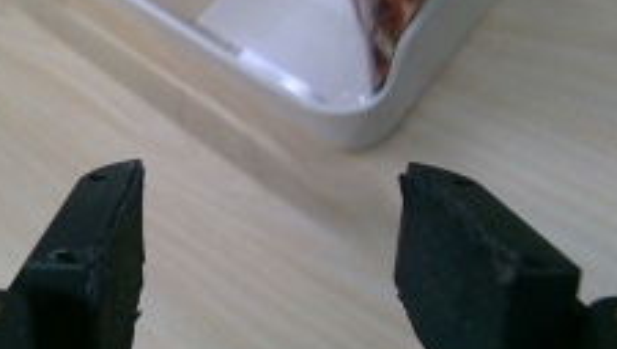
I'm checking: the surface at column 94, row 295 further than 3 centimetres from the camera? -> yes
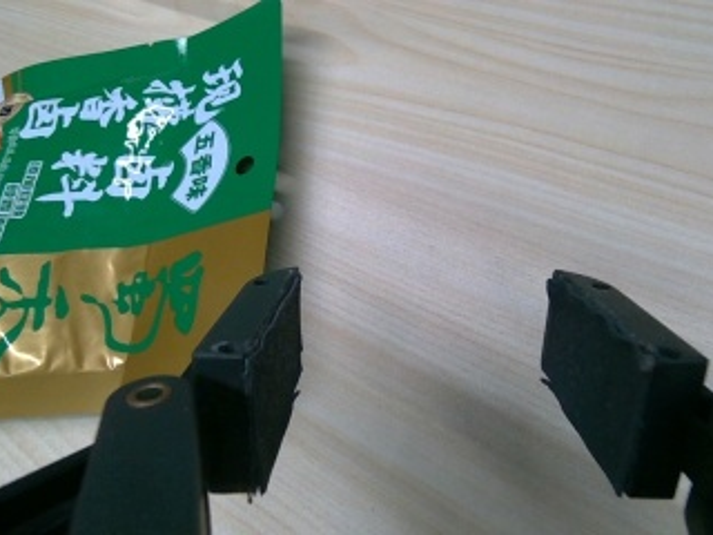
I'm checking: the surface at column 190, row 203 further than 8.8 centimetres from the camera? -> yes
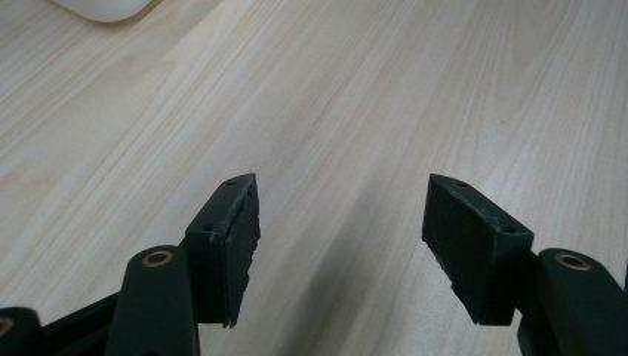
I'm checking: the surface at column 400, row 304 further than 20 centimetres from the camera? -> no
